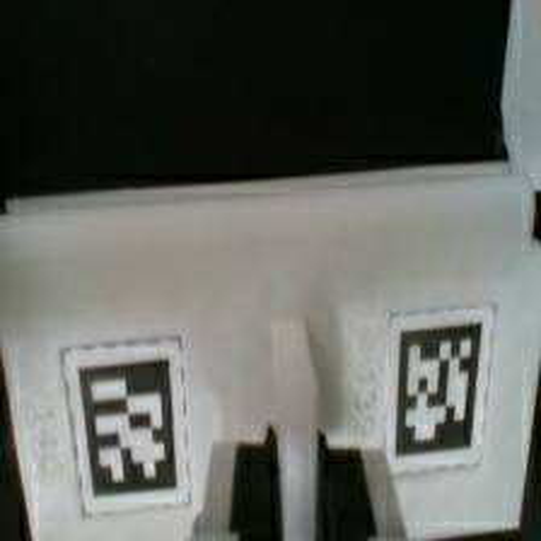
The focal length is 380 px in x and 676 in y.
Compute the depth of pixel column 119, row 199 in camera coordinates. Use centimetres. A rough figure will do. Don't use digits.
nine centimetres

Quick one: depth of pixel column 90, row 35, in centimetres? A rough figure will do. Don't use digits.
eight centimetres

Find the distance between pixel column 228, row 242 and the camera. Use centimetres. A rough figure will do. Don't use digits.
ten centimetres

